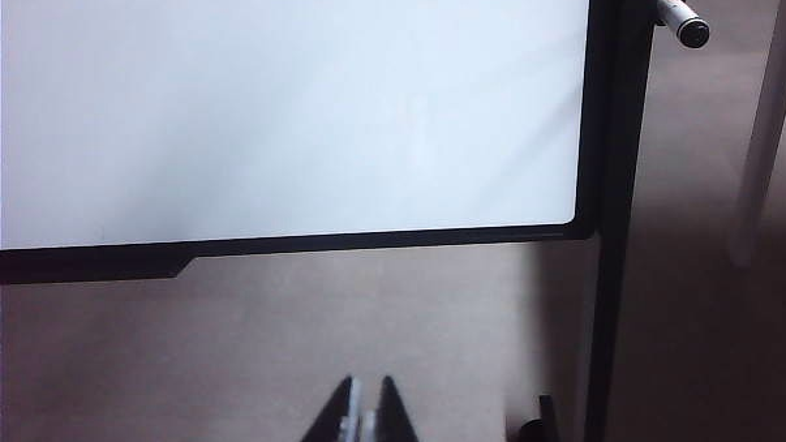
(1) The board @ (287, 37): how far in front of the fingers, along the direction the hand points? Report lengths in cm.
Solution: 30.7
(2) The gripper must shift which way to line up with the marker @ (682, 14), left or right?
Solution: right
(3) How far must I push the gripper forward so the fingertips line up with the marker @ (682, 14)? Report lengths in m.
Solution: 0.280
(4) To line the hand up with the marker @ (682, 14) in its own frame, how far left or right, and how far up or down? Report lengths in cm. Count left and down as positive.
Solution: [-15.4, 3.1]
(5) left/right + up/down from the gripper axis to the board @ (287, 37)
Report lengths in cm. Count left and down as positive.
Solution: [8.7, 5.6]
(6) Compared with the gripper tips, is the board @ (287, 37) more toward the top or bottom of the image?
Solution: top
